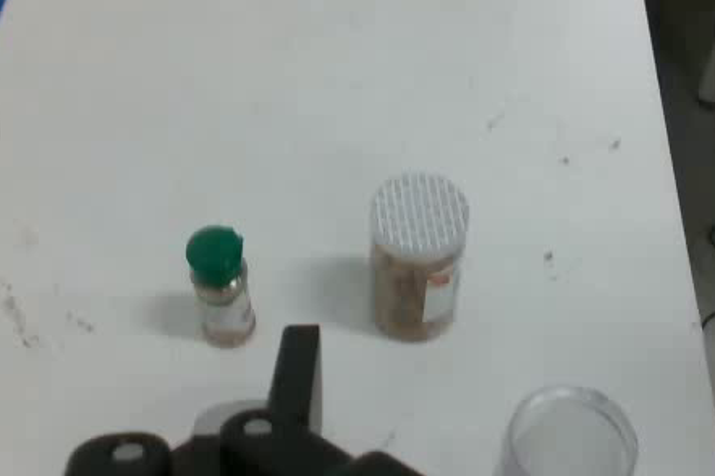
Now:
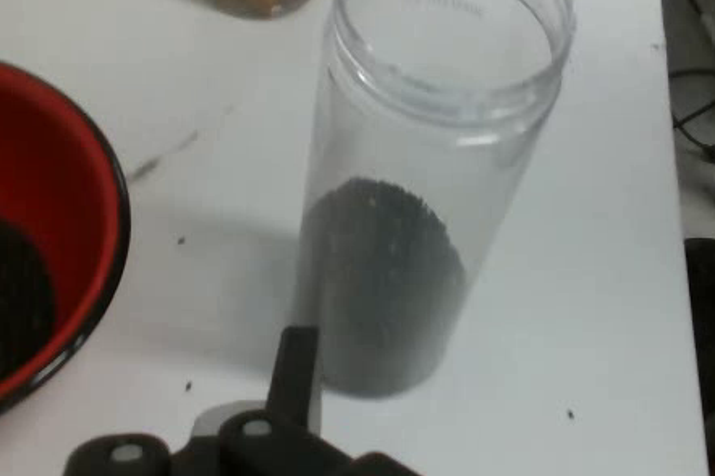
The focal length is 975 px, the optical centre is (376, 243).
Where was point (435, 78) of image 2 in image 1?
[563, 473]
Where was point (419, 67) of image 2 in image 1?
[553, 468]
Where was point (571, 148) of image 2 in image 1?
[642, 415]
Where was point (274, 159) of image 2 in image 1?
[445, 449]
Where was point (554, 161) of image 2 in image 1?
[631, 427]
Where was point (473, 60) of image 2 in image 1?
[582, 462]
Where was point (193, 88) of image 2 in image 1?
[385, 402]
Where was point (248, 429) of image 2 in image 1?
on the gripper
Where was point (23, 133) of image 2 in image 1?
hidden
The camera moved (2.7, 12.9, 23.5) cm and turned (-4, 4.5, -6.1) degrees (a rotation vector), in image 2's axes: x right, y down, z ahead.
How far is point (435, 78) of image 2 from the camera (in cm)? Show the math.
In image 1: (563, 473)
Lens distortion: small
With the camera's turn undone = (563, 473) rotated by (4, -4.5, 6.1) degrees = (461, 414)
Shift in y = 414 − 78 = 336 px
Pixels from centre = 414 − 243 = 171 px
Depth = (focal length × move down − pixels from centre × move ahead) / shift = (975 × 12.9 − 171 × 23.5) / 336 = (12577.5 − 4018.5) / 336 = 8559 / 336 = 25.5 cm
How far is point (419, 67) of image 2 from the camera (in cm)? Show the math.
In image 1: (553, 468)
Lens distortion: small
With the camera's turn undone = (553, 468) rotated by (4, -4.5, 6.1) degrees = (452, 409)
Shift in y = 409 − 67 = 342 px
Pixels from centre = 409 − 243 = 166 px
Depth = (focal length × move down − pixels from centre × move ahead) / shift = (975 × 12.9 − 166 × 23.5) / 342 = (12577.5 − 3901) / 342 = 8676.5 / 342 = 25.4 cm
